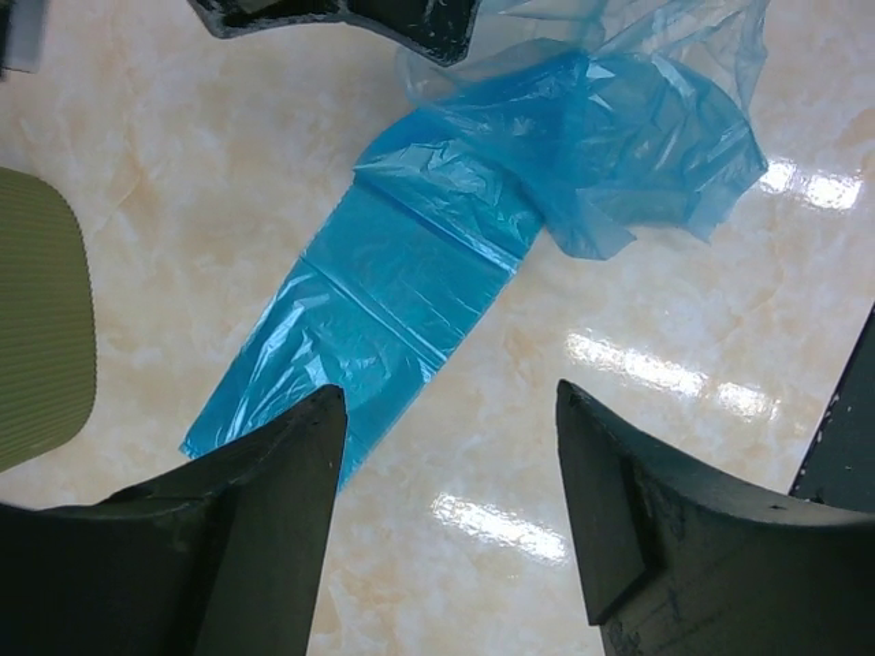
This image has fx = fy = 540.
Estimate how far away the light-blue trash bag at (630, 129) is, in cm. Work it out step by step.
Physical span ≈ 16.9 cm
Edges: (447, 129), (751, 129)
Apparent span = 751 - 447 = 304 px
Distance from the camera = focal length · physical span / apparent span = 540 · 16.9 / 304 = 30.0 cm
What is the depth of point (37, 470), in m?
0.387
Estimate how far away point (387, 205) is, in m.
0.329
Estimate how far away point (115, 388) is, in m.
0.371
